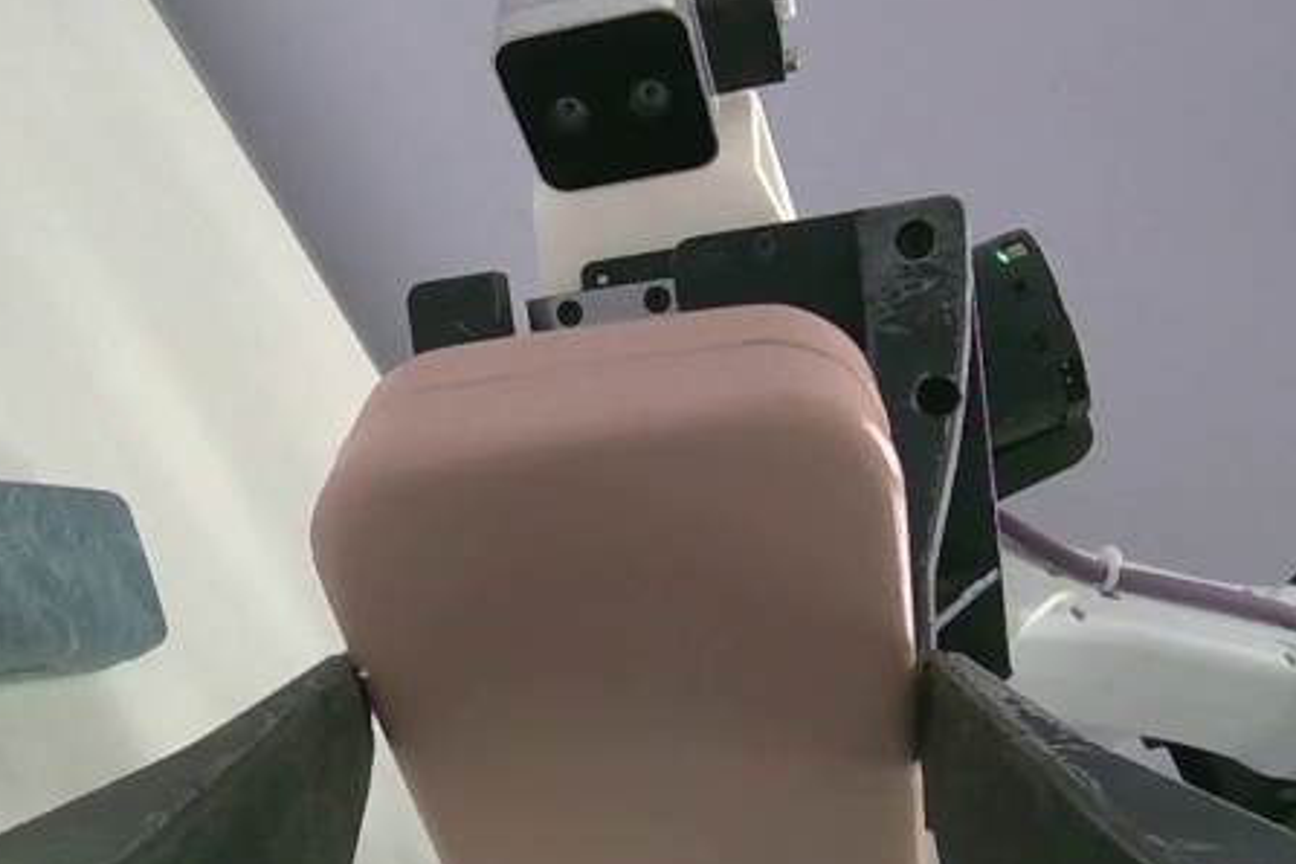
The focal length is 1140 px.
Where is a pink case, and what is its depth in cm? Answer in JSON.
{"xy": [613, 546], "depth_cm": 13.1}
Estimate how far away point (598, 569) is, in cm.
13.2
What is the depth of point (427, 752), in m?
0.146
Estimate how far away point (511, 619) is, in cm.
13.5
